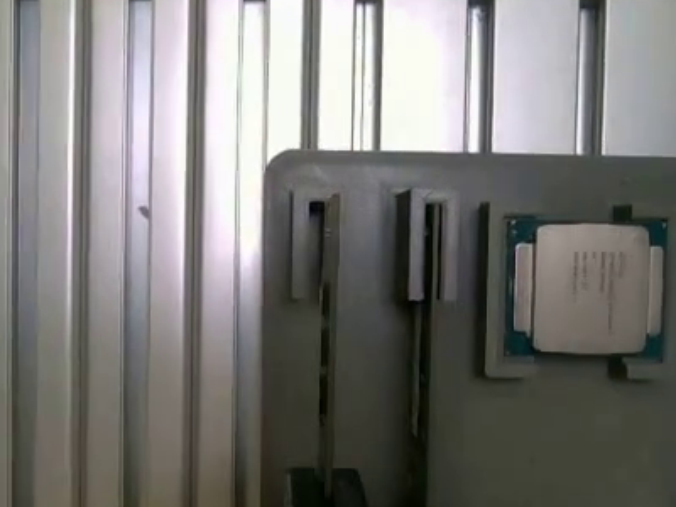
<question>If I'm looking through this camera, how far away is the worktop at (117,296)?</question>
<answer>22.9 centimeters</answer>
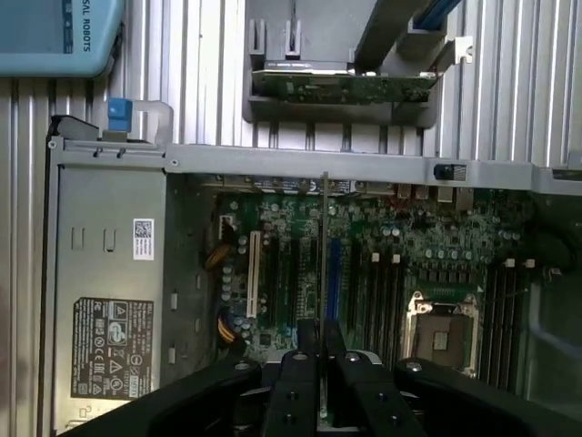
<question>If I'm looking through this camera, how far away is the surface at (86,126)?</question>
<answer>24.3 centimeters</answer>
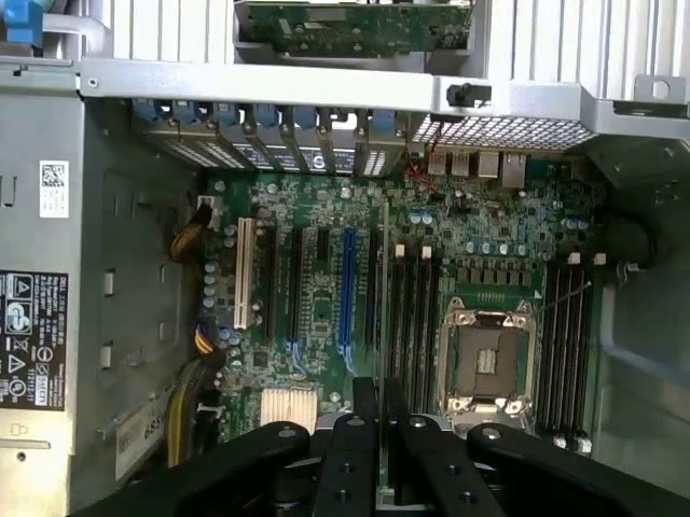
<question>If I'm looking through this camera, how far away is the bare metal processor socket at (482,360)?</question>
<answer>34.1 centimeters</answer>
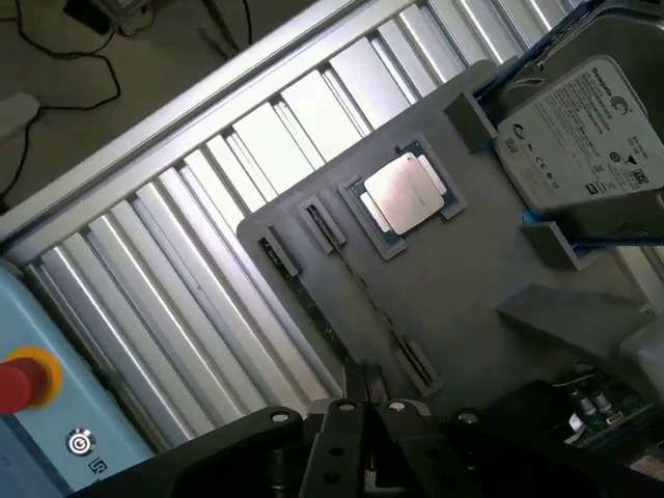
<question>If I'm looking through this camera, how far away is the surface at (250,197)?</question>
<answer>27.8 centimeters</answer>
